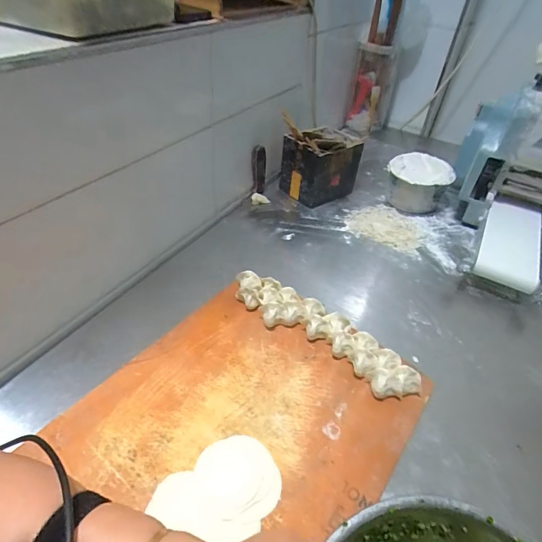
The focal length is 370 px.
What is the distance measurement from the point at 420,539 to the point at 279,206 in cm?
67.0

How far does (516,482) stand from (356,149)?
2.215 feet

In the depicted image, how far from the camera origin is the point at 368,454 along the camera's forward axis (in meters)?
0.458

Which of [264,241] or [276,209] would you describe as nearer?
[264,241]

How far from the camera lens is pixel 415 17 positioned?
1108 mm

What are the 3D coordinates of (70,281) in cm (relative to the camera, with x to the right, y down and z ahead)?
(-30.4, 1.6, 56.2)

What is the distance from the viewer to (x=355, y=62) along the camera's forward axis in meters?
1.115

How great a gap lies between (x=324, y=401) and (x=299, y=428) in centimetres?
5.3

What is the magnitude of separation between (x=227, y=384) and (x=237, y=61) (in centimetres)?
60.3

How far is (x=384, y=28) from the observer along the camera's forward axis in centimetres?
105.4

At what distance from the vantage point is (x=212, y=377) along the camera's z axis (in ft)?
1.715

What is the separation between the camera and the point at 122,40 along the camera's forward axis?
46.4cm

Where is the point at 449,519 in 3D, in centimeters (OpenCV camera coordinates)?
(17.1, 23.8, 35.5)

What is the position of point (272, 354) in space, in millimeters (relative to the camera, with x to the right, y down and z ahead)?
(2, 126, 558)

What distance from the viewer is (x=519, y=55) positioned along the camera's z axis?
48.02 inches

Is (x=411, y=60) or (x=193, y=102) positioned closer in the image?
(x=193, y=102)

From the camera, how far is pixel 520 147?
0.746m

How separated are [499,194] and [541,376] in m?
0.439

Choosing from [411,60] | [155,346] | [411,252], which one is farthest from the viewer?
[411,60]

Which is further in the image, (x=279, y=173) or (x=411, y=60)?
(x=411, y=60)

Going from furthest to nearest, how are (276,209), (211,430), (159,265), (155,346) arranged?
(276,209), (159,265), (155,346), (211,430)

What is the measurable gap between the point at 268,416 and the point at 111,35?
51.3 centimetres

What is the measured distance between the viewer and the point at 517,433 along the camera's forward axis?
0.503 metres
